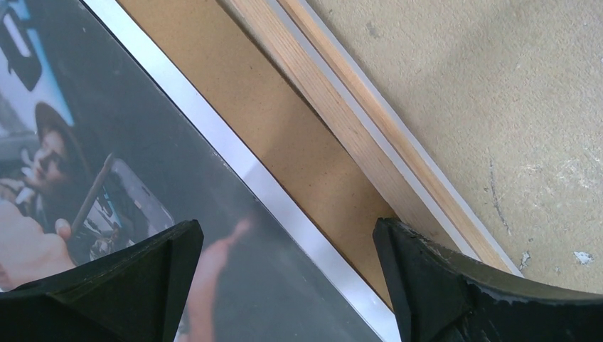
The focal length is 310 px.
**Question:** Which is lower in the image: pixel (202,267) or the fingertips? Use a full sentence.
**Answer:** Pixel (202,267) is lower in the image.

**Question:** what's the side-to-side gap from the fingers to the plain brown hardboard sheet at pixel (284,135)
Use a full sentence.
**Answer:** The side-to-side move that centers the gripper on the plain brown hardboard sheet is 0.3 cm left.

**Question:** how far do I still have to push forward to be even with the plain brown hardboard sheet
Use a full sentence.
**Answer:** Along the tool axis, the plain brown hardboard sheet sits beyond the tool tip by 3.9 cm.

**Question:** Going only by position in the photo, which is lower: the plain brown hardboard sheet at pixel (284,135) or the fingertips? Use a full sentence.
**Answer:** The fingertips are lower in the photo.

